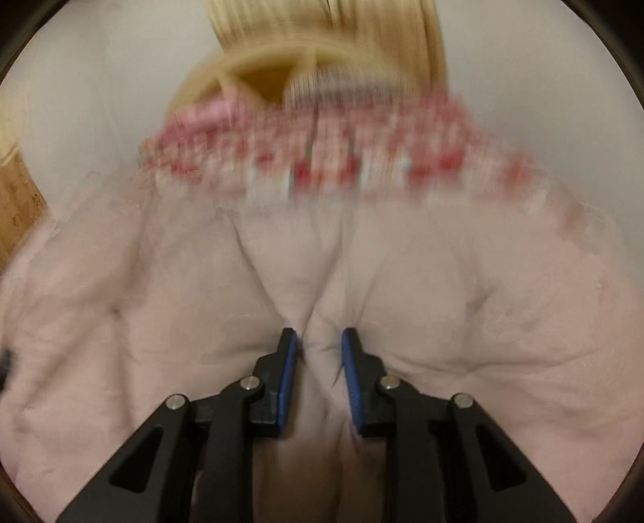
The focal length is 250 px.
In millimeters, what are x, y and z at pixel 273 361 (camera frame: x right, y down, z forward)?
(-16, 35, 92)

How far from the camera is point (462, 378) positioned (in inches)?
3.59

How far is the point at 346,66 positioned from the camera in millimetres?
1050

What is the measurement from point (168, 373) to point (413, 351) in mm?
120

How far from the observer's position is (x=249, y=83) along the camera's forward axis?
3.726 feet

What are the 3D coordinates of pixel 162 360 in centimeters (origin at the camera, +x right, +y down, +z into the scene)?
(-7.7, 4.5, 10.2)

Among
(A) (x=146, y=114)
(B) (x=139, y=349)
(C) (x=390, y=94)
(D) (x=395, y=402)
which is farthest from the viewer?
(A) (x=146, y=114)

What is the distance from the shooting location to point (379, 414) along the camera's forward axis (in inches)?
2.60

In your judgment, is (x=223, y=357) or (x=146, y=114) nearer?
(x=223, y=357)

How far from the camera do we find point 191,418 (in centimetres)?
6.2

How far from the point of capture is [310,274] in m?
0.14

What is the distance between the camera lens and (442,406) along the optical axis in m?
0.07

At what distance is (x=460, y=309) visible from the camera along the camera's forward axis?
4.35 inches

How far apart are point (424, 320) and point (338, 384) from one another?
0.05m

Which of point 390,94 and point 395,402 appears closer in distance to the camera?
point 395,402

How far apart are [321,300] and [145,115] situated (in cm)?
200.3

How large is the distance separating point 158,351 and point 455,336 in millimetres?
150
